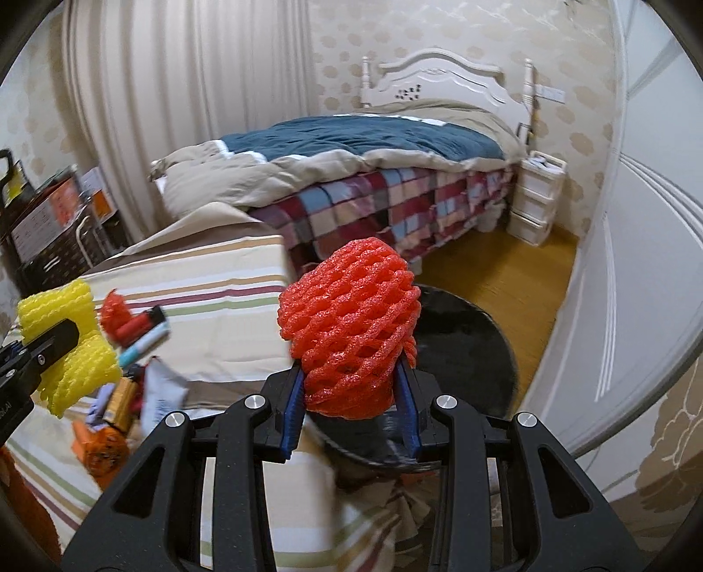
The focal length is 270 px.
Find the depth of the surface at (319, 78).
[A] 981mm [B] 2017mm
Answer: B
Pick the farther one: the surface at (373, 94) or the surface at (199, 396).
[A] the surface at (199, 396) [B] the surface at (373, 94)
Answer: B
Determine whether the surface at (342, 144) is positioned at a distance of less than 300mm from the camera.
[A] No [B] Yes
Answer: A
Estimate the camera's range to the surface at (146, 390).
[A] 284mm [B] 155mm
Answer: B
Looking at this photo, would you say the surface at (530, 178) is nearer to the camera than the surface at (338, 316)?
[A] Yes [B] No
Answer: B
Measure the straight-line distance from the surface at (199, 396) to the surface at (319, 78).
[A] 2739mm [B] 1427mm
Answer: A
